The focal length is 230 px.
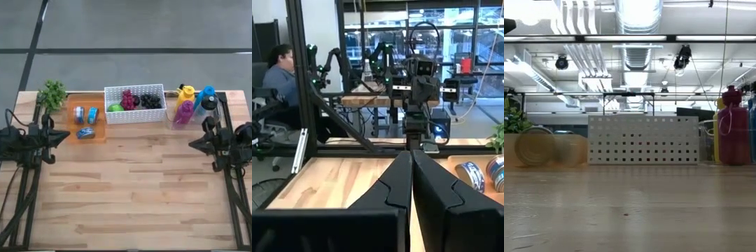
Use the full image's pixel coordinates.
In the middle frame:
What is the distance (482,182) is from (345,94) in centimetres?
155.2

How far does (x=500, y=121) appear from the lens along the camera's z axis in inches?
146.19

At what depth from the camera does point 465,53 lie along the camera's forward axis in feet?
14.644

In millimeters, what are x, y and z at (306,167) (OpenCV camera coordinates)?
(-227, 134, 751)

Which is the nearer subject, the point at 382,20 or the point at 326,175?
the point at 326,175

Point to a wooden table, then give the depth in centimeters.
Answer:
(339, 183), 64.8 centimeters

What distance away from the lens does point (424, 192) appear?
0.262 ft

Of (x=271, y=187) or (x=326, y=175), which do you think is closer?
(x=326, y=175)

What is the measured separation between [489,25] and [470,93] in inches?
53.48

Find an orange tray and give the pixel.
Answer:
[457,161]

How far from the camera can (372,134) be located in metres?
2.964

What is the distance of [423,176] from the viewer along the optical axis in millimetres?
80

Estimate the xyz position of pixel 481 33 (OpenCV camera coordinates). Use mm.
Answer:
(2048, -1827, 4346)

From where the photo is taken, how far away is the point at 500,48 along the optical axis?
4.367 m

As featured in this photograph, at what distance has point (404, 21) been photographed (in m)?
4.489

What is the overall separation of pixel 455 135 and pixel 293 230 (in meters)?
3.349

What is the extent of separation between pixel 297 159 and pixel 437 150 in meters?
0.460

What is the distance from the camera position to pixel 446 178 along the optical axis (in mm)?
74

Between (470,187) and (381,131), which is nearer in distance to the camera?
(470,187)
